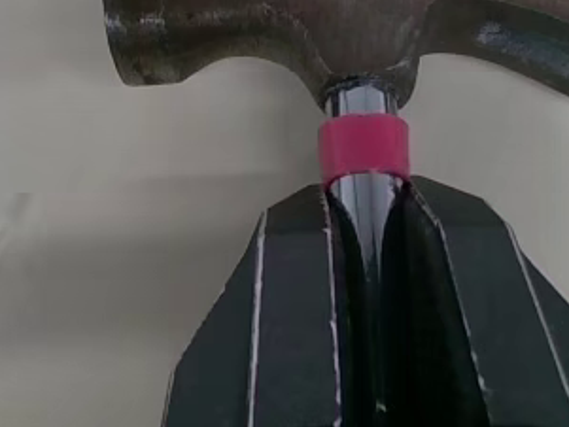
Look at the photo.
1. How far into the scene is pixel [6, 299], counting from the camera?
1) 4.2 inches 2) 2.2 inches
1
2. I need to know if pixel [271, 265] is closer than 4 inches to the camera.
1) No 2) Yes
2
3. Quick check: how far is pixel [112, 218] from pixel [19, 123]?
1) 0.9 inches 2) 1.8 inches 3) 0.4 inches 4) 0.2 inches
1
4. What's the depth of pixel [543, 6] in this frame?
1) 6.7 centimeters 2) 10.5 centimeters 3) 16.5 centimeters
2
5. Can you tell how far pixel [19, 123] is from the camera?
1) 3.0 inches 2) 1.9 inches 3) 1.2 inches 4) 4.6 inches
4
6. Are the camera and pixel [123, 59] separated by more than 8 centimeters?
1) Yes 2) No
1
